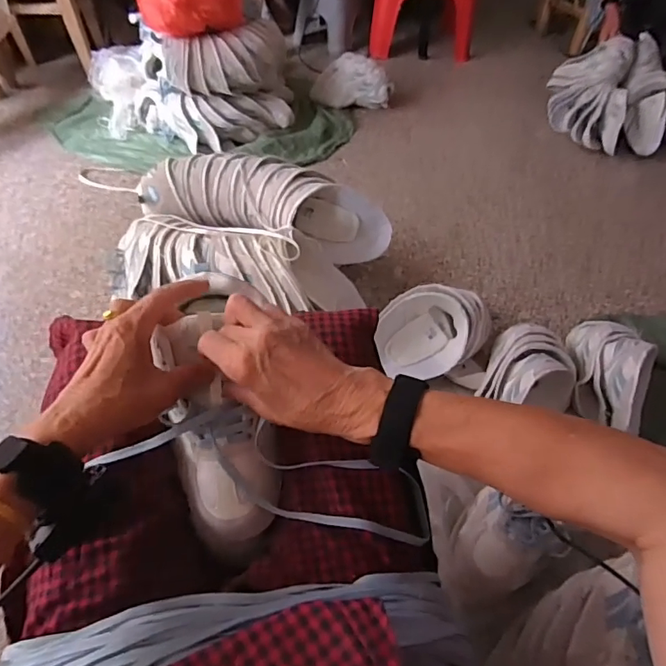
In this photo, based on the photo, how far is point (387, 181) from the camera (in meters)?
1.435

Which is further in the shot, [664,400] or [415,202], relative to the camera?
[415,202]

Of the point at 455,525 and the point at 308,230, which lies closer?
the point at 455,525

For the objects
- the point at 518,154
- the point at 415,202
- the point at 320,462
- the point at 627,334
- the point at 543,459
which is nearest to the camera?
the point at 543,459

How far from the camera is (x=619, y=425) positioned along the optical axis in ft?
2.723

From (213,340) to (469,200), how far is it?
1144 mm

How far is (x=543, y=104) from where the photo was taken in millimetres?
1690

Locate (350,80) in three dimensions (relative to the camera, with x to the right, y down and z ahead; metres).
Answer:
(0.059, -0.806, 1.611)

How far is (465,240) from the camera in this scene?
4.149ft

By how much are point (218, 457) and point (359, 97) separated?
150.7 centimetres

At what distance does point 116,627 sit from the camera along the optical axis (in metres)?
0.353

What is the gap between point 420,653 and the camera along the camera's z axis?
353 millimetres

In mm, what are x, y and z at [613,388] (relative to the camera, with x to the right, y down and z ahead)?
(494, 99, 849)

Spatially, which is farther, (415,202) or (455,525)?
(415,202)

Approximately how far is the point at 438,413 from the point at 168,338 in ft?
0.786

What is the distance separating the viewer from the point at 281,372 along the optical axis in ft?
1.176

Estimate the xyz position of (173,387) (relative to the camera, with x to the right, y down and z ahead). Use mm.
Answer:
(-126, 44, 389)

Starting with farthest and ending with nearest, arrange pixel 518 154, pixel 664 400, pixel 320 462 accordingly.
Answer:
pixel 518 154, pixel 664 400, pixel 320 462

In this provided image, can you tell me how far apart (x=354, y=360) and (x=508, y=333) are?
58.0cm

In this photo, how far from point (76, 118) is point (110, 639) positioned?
5.485 ft

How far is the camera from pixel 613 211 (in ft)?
4.370

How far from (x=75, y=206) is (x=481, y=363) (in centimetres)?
110.9

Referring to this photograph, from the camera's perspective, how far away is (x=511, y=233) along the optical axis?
1280 millimetres
